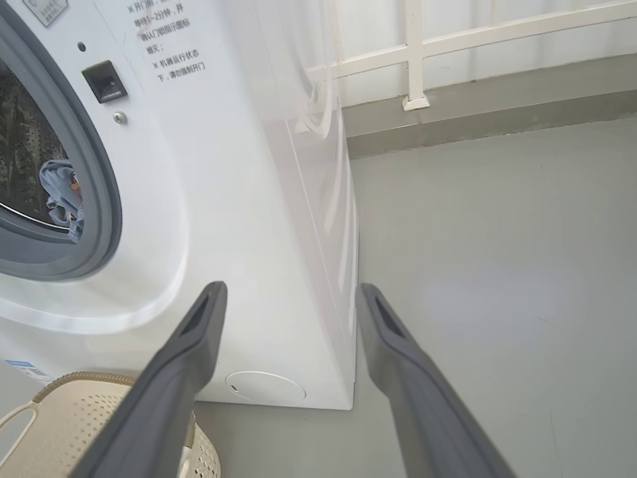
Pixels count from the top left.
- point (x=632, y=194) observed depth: 654 millimetres
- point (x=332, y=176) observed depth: 412 millimetres
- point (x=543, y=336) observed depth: 484 millimetres
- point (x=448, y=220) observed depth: 716 millimetres
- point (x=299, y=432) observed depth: 449 millimetres
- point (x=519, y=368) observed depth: 459 millimetres
